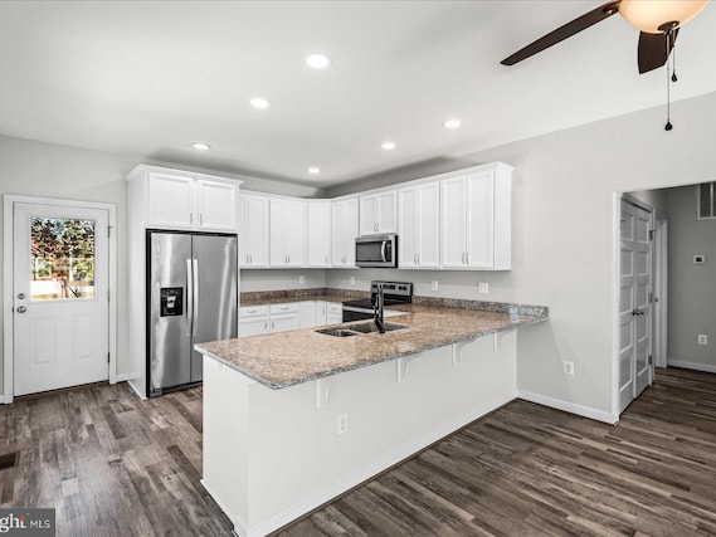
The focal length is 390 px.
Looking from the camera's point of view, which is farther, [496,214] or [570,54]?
[496,214]

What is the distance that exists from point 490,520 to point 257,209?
436cm

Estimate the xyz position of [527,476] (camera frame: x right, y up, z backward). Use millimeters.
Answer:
(1129, -1377, -2522)

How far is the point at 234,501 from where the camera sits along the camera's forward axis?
2.10 metres

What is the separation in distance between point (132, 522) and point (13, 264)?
3186 mm

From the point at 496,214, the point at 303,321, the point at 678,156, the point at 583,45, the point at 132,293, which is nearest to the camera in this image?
the point at 583,45

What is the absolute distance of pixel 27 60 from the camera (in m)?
2.46

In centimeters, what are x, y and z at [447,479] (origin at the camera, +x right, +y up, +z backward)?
(58, -137, -249)

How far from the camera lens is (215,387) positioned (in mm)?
2281

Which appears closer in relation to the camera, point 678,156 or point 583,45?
point 583,45

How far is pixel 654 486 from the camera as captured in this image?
2.38m

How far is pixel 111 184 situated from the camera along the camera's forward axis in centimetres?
447

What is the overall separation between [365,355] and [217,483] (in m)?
1.18

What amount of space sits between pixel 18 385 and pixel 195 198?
8.36 feet

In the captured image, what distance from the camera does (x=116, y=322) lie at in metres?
4.50

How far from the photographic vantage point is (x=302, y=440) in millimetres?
2182

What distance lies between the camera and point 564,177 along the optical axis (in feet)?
11.7

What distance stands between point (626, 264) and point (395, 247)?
236cm

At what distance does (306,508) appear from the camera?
7.18 feet

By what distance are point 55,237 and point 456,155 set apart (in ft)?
14.5

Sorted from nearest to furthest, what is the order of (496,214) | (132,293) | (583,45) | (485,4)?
(485,4) → (583,45) → (496,214) → (132,293)

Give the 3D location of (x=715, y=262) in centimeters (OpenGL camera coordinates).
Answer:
(444, 8, -464)

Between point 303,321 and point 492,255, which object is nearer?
point 492,255
